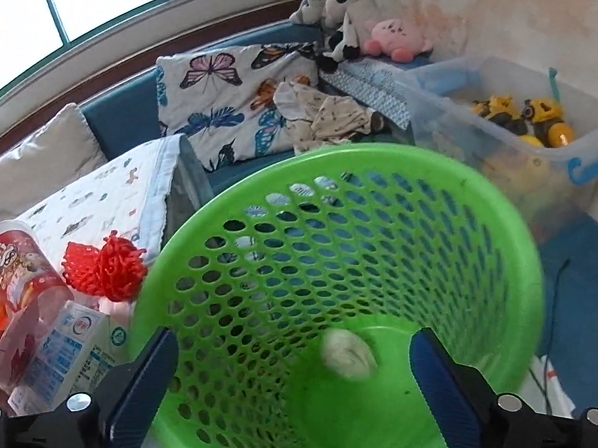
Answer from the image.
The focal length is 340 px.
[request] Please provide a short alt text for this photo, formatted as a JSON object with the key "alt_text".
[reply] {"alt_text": "A robot gripper above a green perforated basket, with cushions, plush toys and a clear plastic bin in the background"}
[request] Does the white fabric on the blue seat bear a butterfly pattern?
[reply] Yes, the white fabric on the blue seat is decorated with butterflies.
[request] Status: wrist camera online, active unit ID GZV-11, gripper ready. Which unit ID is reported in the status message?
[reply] The reported unit ID is GZV-11.
[request] Could you tell me whether the crumpled paper ball at (348, 353) would fit into a gap 10 centimetres wide? Yes or no?
[reply] yes
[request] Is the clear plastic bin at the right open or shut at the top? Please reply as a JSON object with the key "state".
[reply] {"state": "open"}
[request] Measure the crumpled paper ball at (348, 353) to the object at (68, 349), straight line. Round it. Don't use digits.
[reply] thirty centimetres
